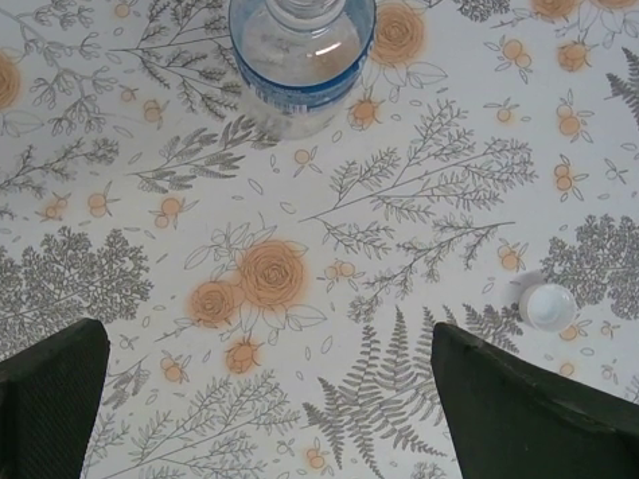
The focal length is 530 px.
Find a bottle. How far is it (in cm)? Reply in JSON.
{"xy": [302, 4], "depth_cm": 19.2}
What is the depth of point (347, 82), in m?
0.235
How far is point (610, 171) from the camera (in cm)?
33.7
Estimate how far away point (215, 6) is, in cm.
33.6
